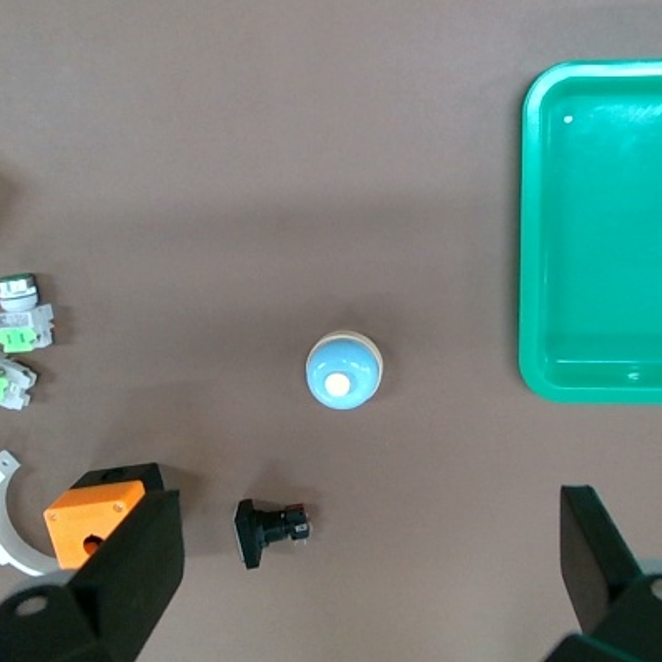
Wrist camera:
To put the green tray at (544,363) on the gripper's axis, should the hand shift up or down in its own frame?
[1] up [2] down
[2]

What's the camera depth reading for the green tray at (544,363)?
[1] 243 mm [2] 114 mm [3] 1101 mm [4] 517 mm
[4]

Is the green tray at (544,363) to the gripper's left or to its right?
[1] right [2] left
[1]

